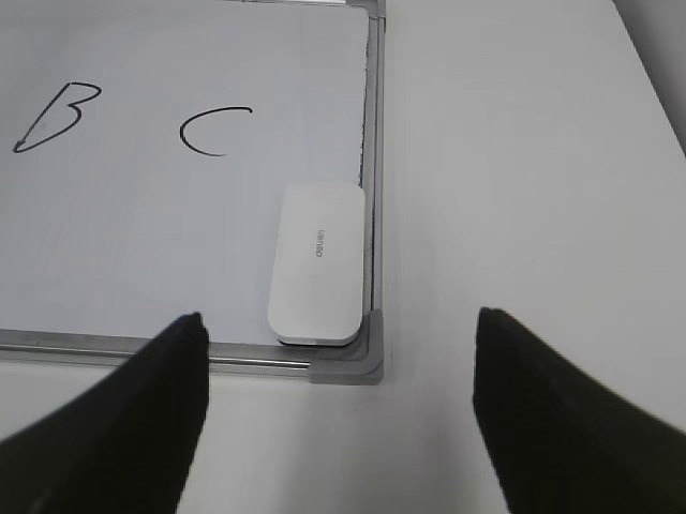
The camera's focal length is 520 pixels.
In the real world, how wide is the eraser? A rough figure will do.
I'd estimate 6 cm.

